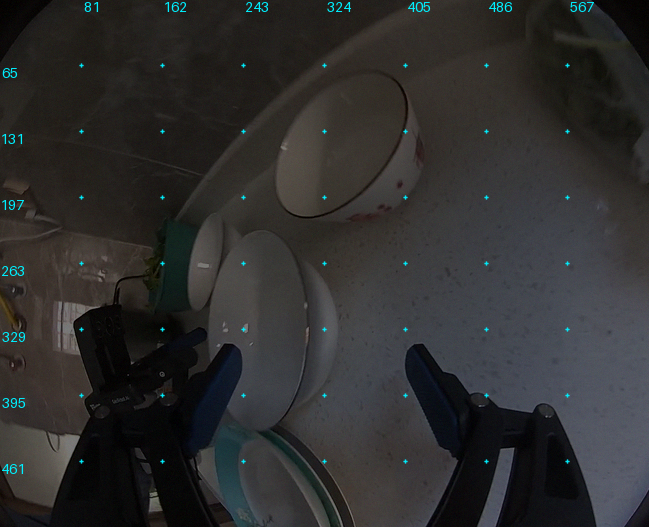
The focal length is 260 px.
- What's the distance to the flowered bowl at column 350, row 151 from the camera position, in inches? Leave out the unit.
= 8.3
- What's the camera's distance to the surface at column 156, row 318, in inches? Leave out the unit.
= 17.8
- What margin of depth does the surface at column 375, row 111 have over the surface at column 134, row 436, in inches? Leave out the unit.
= 5.1
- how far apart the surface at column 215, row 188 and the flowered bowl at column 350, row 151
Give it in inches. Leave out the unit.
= 9.6
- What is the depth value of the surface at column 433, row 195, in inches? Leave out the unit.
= 6.5
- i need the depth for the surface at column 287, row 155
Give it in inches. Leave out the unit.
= 7.7
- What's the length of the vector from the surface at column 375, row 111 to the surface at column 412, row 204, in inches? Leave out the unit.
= 3.3
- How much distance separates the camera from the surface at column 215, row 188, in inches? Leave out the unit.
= 14.2
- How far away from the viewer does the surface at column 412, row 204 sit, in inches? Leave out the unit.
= 6.9
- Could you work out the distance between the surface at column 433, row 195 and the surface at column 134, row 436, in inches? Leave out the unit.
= 8.1
